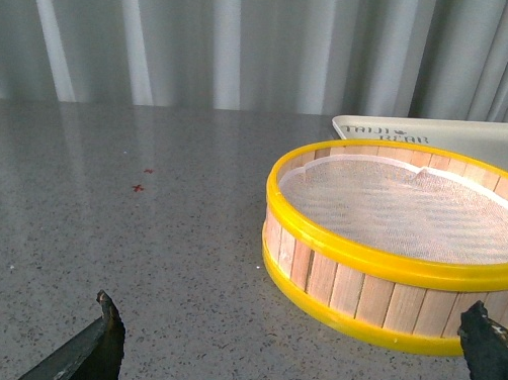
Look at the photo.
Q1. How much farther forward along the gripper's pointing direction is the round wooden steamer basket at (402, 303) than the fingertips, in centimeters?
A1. 11

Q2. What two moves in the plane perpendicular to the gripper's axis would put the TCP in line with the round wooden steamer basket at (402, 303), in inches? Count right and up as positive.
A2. [+3, -3]

